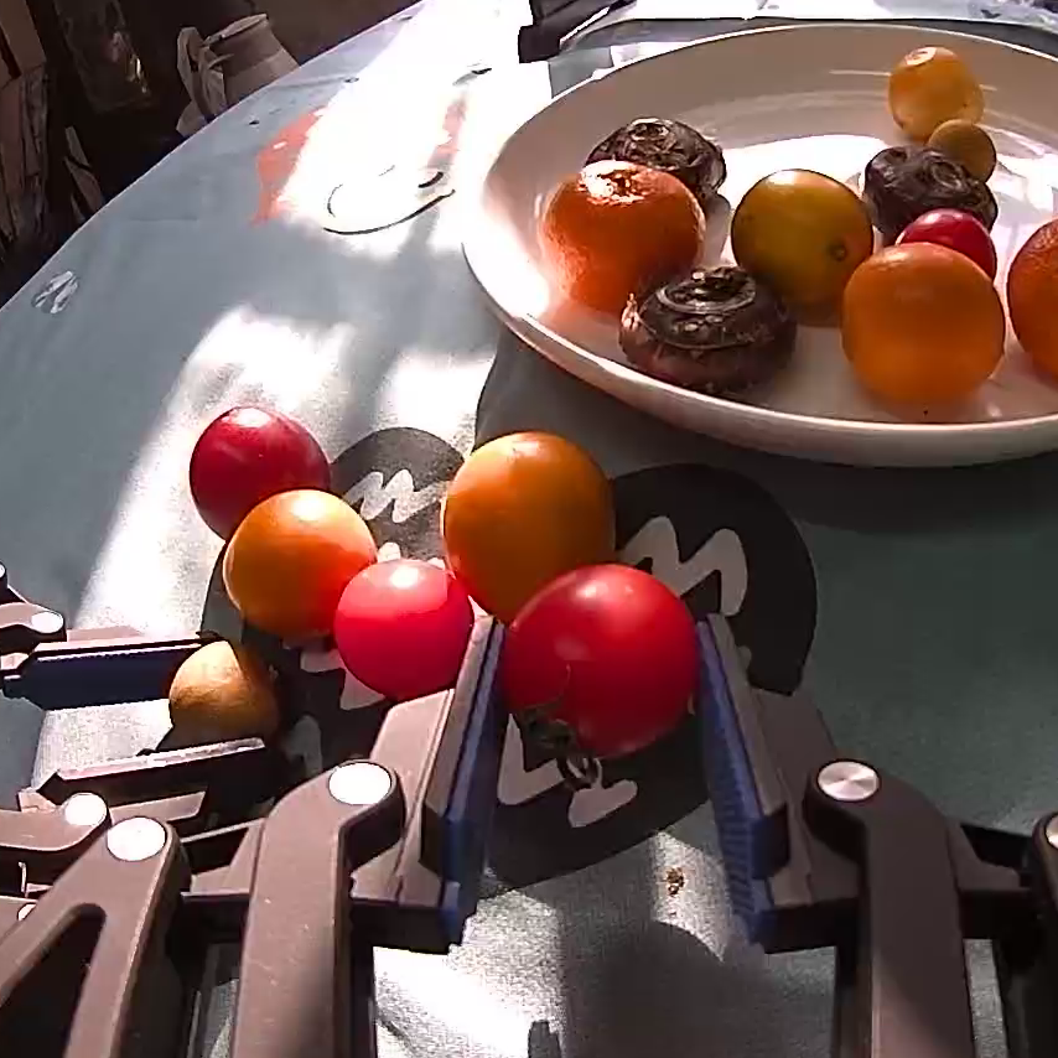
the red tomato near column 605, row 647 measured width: 29 mm
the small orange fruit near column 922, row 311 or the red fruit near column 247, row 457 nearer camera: the small orange fruit
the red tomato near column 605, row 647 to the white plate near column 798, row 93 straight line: 274 mm
